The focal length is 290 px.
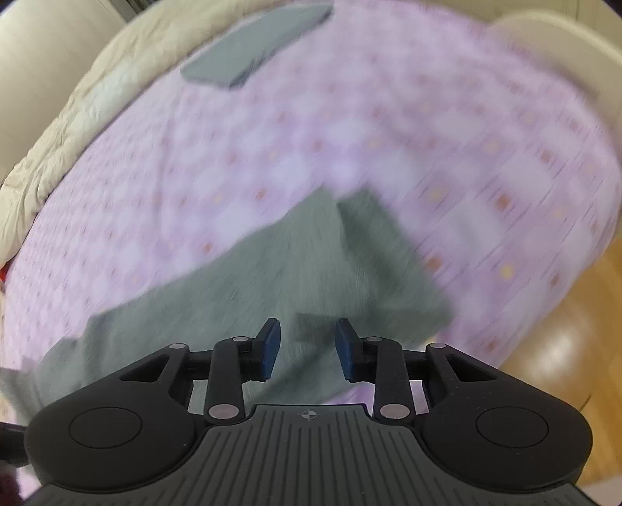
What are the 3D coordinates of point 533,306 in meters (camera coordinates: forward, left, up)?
(0.169, -0.170, -0.033)

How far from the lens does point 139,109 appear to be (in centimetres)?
53.9

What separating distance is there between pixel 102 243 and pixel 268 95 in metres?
0.329

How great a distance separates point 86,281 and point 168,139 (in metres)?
0.258

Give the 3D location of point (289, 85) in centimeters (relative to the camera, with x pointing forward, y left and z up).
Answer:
(35.1, 2.7, 24.6)

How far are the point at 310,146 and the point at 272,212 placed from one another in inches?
3.33

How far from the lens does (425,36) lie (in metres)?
0.319

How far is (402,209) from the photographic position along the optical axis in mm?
233

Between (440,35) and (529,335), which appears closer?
(529,335)

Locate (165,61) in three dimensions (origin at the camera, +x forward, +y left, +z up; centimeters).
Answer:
(58.0, 39.3, 54.8)

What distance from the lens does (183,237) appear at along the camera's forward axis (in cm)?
29.8

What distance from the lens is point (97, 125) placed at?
0.599 metres

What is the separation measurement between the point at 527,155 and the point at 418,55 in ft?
0.690

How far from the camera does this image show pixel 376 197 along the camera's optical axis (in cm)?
24.2

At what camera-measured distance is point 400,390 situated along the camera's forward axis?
6.5 cm

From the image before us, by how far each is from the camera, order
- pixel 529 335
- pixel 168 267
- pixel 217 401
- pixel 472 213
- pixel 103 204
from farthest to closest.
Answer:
pixel 103 204 > pixel 168 267 > pixel 472 213 > pixel 529 335 > pixel 217 401

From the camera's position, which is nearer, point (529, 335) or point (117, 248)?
point (529, 335)

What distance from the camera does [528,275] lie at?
0.180m

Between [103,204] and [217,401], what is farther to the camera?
[103,204]

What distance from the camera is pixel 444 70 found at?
0.286 metres

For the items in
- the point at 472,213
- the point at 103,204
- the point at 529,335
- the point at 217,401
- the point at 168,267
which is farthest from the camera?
the point at 103,204

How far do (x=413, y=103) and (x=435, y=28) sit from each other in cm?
22.0

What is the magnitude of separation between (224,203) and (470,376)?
28.1 centimetres
